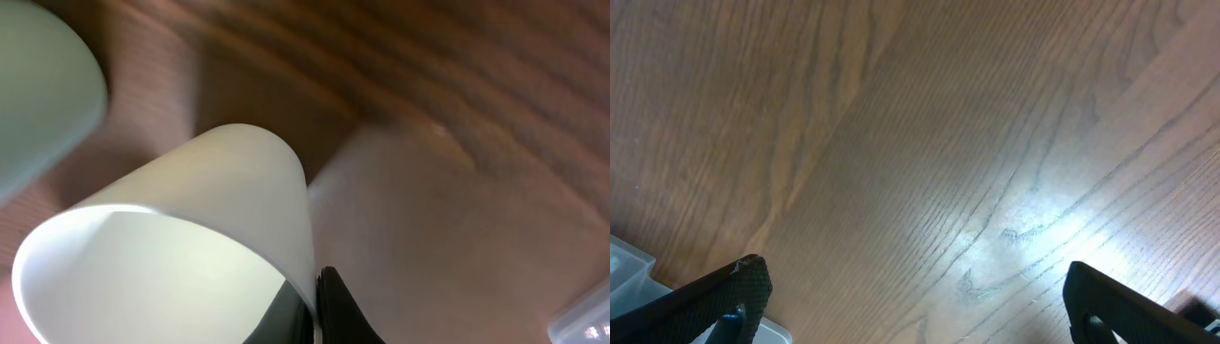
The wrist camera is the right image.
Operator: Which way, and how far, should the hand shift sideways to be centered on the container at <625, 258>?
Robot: I need to move sideways to line up with the container at <625, 258>, and the move is 295 millimetres left.
